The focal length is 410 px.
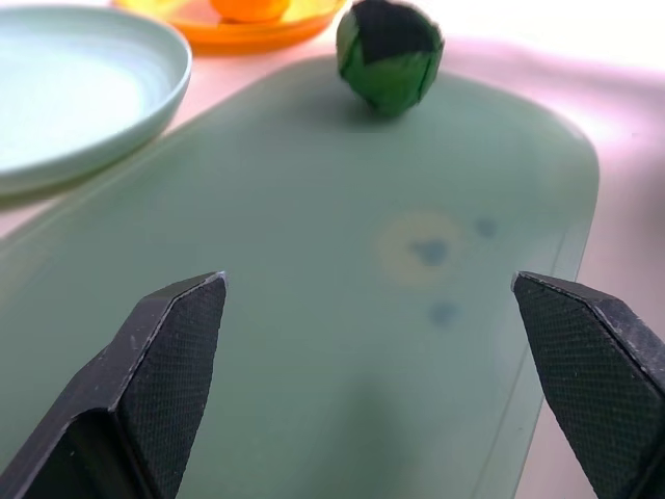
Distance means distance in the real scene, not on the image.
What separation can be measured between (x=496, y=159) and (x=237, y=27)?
20.5 cm

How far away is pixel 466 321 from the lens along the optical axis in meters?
0.153

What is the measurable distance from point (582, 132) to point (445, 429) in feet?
0.678

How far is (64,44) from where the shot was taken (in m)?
0.292

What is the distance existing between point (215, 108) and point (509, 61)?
218 millimetres

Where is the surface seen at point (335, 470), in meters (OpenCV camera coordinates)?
(0.001, 0.062, 0.115)

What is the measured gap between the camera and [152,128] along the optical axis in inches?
8.32

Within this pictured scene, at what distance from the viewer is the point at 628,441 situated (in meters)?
0.063

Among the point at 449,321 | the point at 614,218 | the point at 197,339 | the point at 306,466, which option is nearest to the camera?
the point at 197,339

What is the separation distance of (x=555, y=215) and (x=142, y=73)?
0.267m

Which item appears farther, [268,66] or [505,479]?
[268,66]

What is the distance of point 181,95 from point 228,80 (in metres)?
0.056

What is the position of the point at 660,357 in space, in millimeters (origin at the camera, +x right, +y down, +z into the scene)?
(51, 16, 63)

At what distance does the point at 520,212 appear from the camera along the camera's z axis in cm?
19.4

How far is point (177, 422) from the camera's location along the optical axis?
0.070 m

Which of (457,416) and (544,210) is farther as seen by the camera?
(544,210)

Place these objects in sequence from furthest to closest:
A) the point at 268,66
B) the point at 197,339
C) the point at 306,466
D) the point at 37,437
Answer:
the point at 268,66 > the point at 306,466 > the point at 197,339 > the point at 37,437

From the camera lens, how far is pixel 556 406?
0.274ft

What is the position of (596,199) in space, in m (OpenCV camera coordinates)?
(0.132, -0.026, 0.203)

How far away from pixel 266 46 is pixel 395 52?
139 mm

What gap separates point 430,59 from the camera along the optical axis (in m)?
0.213

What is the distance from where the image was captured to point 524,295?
0.097m

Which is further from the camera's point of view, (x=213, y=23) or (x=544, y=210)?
(x=213, y=23)
